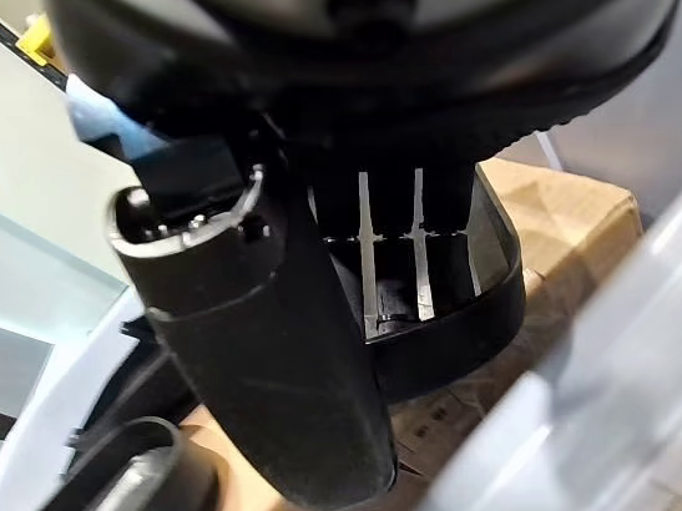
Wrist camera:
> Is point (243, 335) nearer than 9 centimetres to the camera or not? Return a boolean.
True
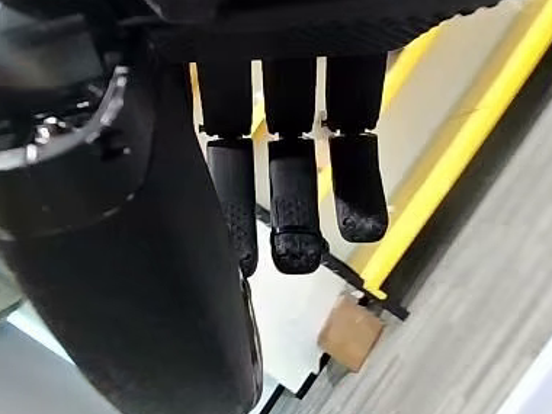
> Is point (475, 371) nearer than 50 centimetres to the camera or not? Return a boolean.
False
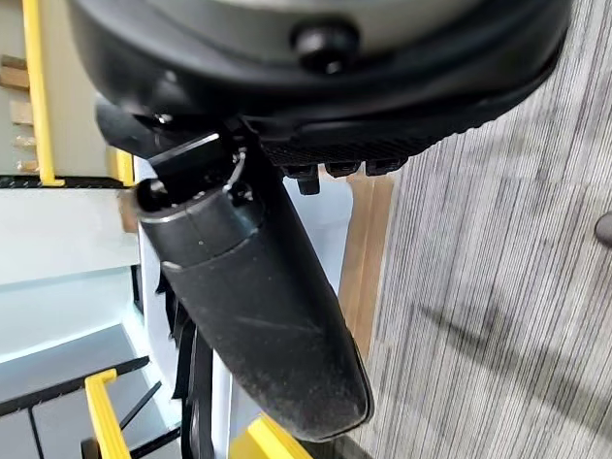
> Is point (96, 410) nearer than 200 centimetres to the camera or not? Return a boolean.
True
